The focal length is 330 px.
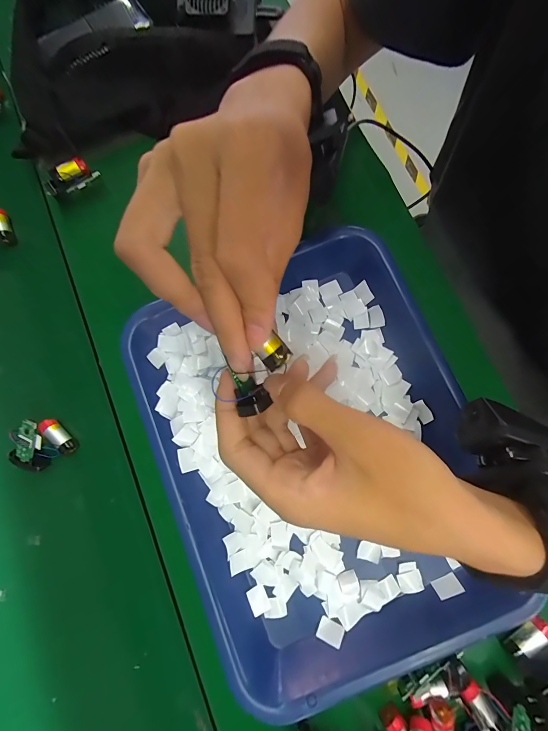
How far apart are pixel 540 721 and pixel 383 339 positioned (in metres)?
0.296

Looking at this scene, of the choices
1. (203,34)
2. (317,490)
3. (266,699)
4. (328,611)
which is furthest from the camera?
(203,34)

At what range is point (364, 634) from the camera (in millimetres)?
256

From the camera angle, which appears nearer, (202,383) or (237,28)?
(202,383)

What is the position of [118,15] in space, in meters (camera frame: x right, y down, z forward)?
(-0.171, -0.385, 0.359)

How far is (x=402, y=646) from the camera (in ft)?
0.798

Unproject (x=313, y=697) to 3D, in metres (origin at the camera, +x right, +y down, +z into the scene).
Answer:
(0.028, 0.238, 0.235)

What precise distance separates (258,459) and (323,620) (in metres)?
0.197

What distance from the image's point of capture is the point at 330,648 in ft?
0.836

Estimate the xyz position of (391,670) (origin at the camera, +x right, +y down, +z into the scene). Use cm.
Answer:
(8.5, 21.9, 23.5)

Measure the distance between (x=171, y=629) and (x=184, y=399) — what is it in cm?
20.3

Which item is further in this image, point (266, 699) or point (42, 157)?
point (42, 157)

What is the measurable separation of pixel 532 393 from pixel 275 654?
0.329 metres

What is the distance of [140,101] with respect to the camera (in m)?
0.344

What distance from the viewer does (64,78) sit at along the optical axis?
1.022 ft

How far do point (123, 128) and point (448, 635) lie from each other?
553mm

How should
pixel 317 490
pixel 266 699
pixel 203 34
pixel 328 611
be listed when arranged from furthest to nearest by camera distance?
pixel 203 34 > pixel 328 611 > pixel 266 699 > pixel 317 490

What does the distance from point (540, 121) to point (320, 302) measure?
0.191 metres

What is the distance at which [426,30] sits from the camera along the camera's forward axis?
25.3cm

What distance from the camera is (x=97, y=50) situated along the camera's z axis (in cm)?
31.1

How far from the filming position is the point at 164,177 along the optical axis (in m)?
0.134

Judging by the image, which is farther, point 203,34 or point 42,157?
point 42,157

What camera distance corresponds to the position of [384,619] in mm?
259
